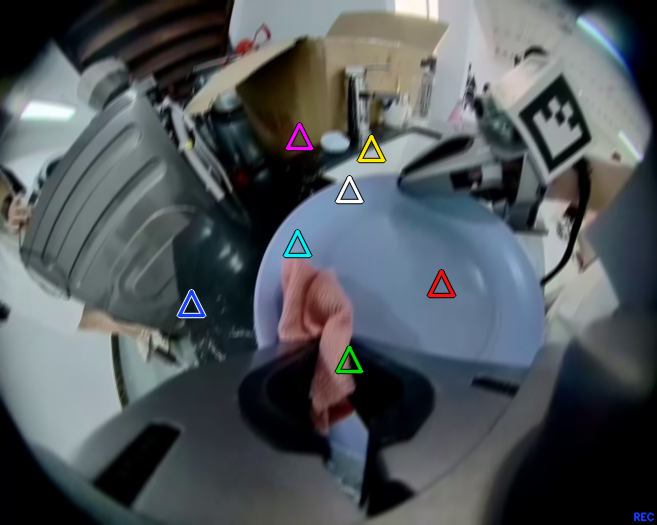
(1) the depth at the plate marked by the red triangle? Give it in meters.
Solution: 0.137
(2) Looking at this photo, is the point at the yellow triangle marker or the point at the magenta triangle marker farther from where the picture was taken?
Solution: point at the magenta triangle marker
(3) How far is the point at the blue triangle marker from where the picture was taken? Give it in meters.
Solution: 0.149
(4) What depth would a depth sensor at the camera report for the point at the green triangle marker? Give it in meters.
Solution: 0.068
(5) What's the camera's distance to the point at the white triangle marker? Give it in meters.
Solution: 0.157
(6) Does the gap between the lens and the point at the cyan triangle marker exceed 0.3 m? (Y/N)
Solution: N
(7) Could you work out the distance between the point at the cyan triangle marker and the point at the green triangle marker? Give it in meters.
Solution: 0.104
